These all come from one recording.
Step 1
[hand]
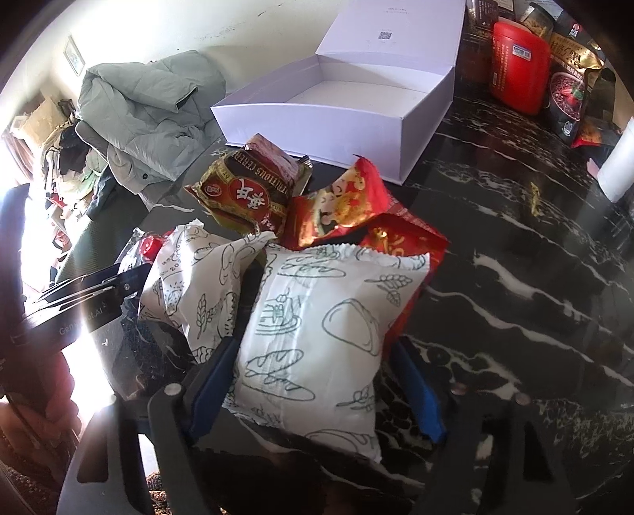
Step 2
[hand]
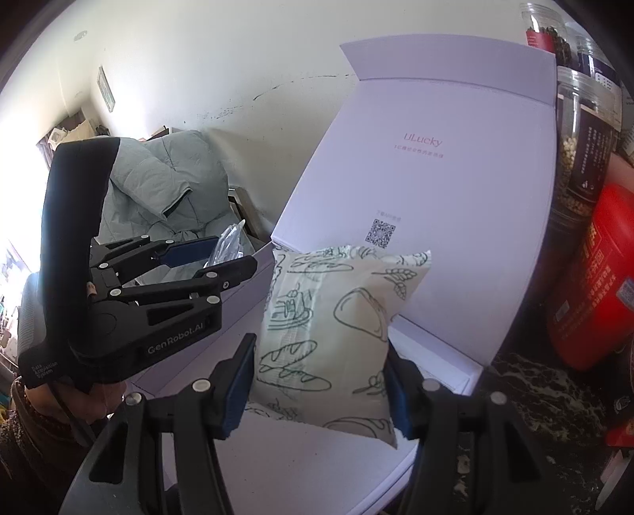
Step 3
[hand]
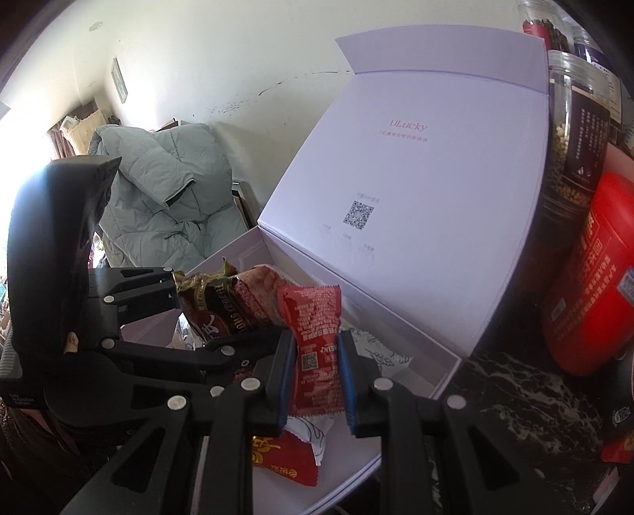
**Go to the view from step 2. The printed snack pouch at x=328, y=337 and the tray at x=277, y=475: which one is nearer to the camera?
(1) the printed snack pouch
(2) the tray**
1

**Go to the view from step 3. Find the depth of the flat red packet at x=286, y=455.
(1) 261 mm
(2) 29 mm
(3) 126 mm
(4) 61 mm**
3

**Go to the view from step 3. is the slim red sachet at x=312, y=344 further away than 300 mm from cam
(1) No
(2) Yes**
1

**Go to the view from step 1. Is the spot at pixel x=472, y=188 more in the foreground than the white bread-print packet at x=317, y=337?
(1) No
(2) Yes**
1

